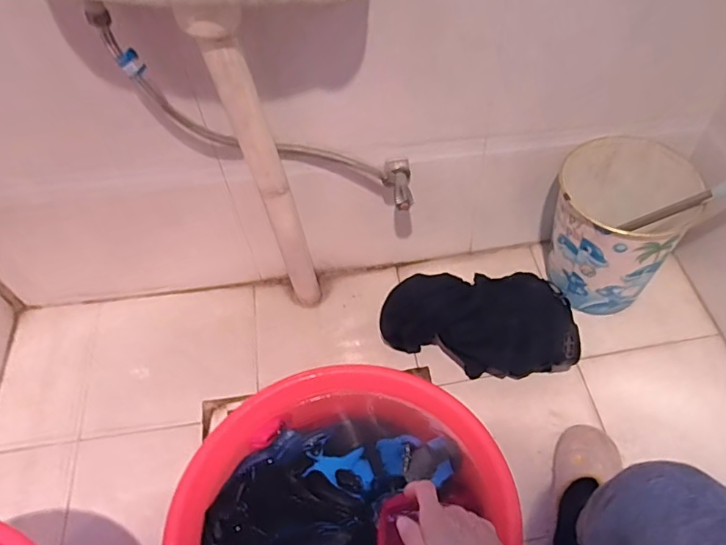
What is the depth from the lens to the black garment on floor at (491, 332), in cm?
97.9
